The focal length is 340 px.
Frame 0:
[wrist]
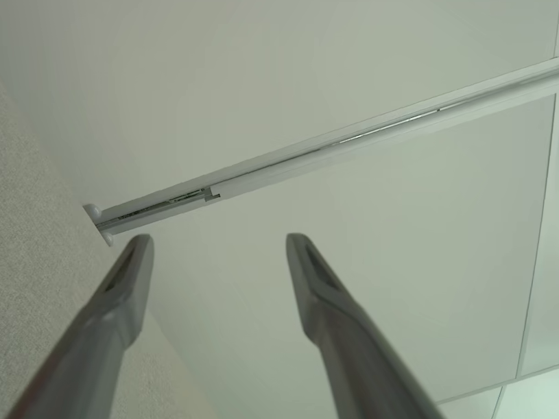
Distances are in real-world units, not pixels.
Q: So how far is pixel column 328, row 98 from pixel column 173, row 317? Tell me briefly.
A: About 65.6 cm.
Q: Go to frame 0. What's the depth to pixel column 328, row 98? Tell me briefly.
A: I'd estimate 70.2 cm.
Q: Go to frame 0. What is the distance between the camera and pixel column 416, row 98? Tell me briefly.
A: That's 74.8 cm.
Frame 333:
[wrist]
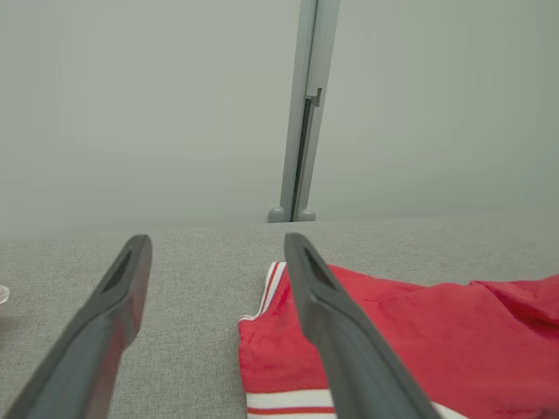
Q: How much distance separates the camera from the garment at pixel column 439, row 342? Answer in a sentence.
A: The camera is 23.5 cm from the garment at pixel column 439, row 342.
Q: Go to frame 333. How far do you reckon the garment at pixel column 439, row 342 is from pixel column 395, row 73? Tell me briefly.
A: 60.0 cm
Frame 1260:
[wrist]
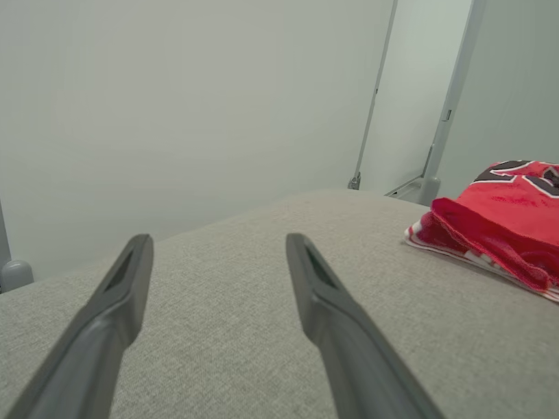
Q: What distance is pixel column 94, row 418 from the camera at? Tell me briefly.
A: It's about 5.6 cm away.
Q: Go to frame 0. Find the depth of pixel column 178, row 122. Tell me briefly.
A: Roughly 64.9 cm from the viewpoint.
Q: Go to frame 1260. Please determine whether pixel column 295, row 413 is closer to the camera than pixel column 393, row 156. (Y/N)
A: Y.
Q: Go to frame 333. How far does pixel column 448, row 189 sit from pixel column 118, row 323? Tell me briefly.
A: The distance is about 90.2 cm.
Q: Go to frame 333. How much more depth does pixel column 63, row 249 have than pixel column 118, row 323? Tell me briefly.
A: Something like 29.7 cm.
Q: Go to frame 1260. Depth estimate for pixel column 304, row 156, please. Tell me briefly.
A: I'd say 94.1 cm.
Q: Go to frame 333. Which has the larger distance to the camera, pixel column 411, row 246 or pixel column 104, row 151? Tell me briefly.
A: I think pixel column 104, row 151.
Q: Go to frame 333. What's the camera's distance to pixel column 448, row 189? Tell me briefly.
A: About 85.9 cm.
